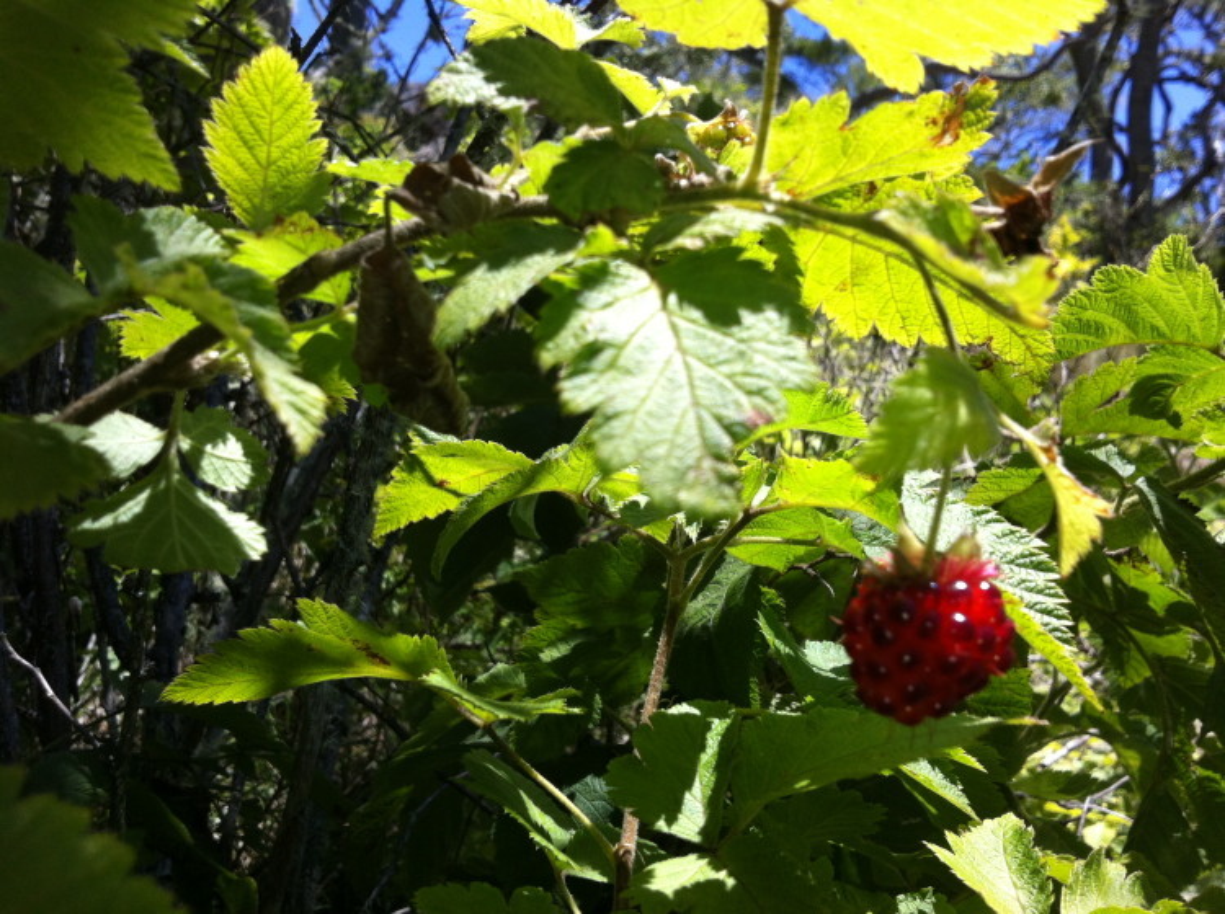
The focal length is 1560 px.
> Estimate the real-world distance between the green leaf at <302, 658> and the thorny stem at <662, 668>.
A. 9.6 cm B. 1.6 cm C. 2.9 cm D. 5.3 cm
D.
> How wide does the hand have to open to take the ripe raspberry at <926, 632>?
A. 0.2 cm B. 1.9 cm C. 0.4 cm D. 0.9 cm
B.
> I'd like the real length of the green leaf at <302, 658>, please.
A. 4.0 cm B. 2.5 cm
A.
